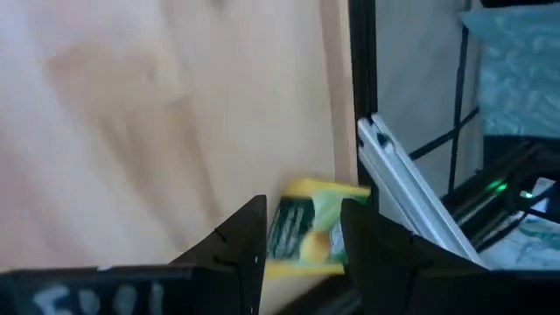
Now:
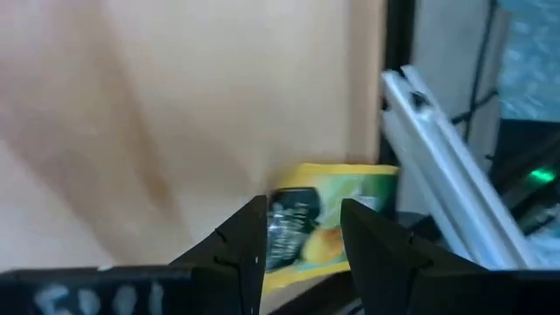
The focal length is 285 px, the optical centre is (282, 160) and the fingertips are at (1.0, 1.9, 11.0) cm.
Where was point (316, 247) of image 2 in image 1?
[310, 247]
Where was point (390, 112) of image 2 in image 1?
[364, 147]
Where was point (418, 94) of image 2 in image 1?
[383, 134]
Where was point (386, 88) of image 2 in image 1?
[359, 131]
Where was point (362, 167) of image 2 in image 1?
[346, 186]
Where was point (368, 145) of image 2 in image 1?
[352, 168]
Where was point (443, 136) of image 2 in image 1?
[402, 164]
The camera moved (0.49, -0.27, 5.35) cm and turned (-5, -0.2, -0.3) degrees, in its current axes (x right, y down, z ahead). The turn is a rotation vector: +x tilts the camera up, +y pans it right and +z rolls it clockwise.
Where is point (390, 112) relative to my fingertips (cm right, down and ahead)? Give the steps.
Match in image 1: (364, 147)
Lens distortion: small
Without the rotation = (364, 147) rotated by (5, 0.2, 0.3) degrees = (366, 122)
Shift in x = 366 - 390 = -24 px
Pixels from centre = 366 - 282 = 84 px
Depth = (focal length * move right - pixels from centre * move ahead) / shift = (285 * 0.49 - 84 * 5.35) / (-24) = (139.65 - 449.4) / (-24) = -309.75 / (-24) = 12.9 cm
Right of the camera = (x - centre x) * depth / focal length = (390 - 282) * 12.9 / 285 = 4.9 cm
Down from the camera = (y - centre y) * depth / focal length = (112 - 160) * 12.9 / 285 = -2.2 cm
From the fingertips = (right, down, depth) - fingertips = (4.9, -2.2, 12.9) - (1.0, 1.9, 11.0) = (3.9, -4.1, 1.9) cm
Between the fingers? no
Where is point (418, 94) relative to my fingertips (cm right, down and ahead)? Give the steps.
Match in image 1: (383, 134)
Lens distortion: small
Without the rotation = (383, 134) rotated by (5, 0.2, 0.3) degrees = (386, 109)
Shift in x = 386 - 418 = -32 px
Pixels from centre = 386 - 282 = 104 px
Depth = (focal length * move right - pixels from centre * move ahead) / shift = (285 * 0.49 - 104 * 5.35) / (-32) = (139.65 - 556.4) / (-32) = -416.75 / (-32) = 13.0 cm
Right of the camera = (x - centre x) * depth / focal length = (418 - 282) * 13.0 / 285 = 6.2 cm
Down from the camera = (y - centre y) * depth / focal length = (94 - 160) * 13.0 / 285 = -3.0 cm
From the fingertips = (right, down, depth) - fingertips = (6.2, -3.0, 13.0) - (1.0, 1.9, 11.0) = (5.2, -4.9, 2.0) cm
Between the fingers? no
